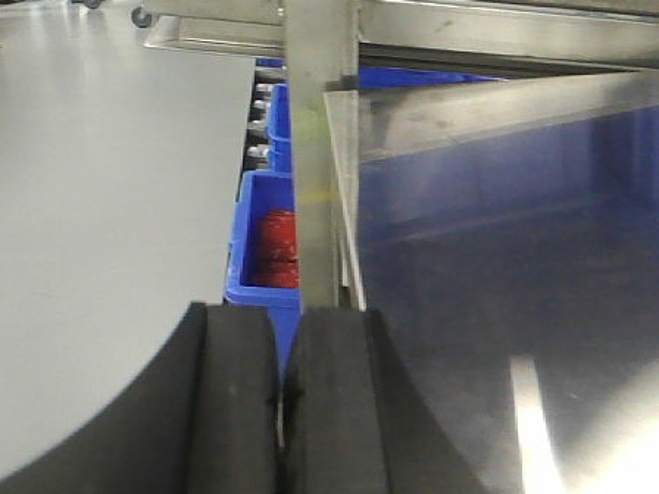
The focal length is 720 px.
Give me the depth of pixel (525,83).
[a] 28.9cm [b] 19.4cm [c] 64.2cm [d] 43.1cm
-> [c] 64.2cm
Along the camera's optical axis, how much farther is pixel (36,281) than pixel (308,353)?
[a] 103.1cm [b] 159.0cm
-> [b] 159.0cm
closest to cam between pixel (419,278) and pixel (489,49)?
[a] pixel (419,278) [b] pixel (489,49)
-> [a] pixel (419,278)
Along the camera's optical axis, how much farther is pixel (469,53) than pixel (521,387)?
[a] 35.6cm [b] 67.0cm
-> [a] 35.6cm
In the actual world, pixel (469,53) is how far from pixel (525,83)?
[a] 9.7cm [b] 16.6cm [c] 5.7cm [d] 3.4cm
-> [c] 5.7cm
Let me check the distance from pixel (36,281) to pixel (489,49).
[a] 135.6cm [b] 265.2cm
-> [a] 135.6cm
